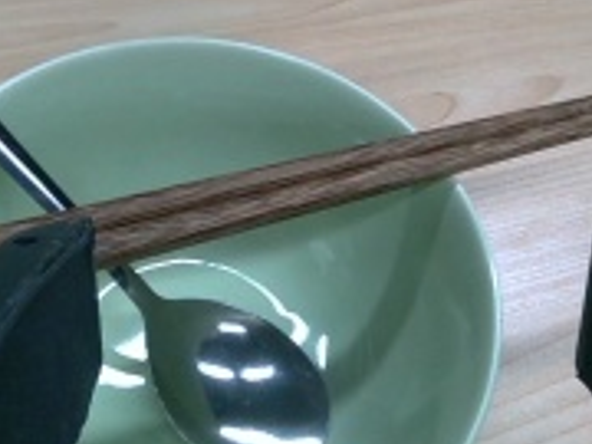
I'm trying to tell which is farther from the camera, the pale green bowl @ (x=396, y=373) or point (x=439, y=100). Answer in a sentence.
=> Point (x=439, y=100) sits farther back.
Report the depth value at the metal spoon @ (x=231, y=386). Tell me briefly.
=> Close to 161 mm.
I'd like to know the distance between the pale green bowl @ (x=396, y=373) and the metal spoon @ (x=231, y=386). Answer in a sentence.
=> That's roughly 39 mm.
